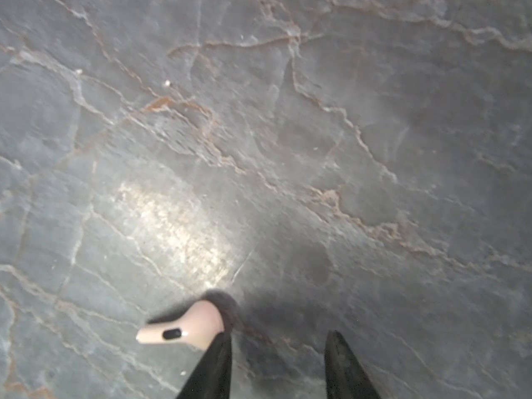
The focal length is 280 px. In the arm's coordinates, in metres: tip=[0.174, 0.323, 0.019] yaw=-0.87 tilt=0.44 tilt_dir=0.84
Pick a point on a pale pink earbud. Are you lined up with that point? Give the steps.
Pale pink earbud: pixel (196, 328)
Spot straight below the gripper: (278, 336)
Offset right in the picture ≈ -0.029 m
Offset up in the picture ≈ 0.005 m
Picture right, in the arm's axes = (cos(yaw), sin(yaw)) = (cos(-0.87), sin(-0.87)) = (0.645, -0.764)
Picture up, in the arm's axes = (-sin(yaw), cos(yaw)) = (0.764, 0.645)
Move = offset right · picture right + offset up · picture up = -0.029 · (0.645, -0.764) + 0.005 · (0.764, 0.645) = (-0.015, 0.025) m
Target = tip + move = (0.174, 0.323) + (-0.015, 0.025) = (0.159, 0.348) m
Length of the move = √((-0.015)² + 0.025²) = 0.029 m
Lined up (within 0.02 m)? 0.029 ≥ 0.02, so no
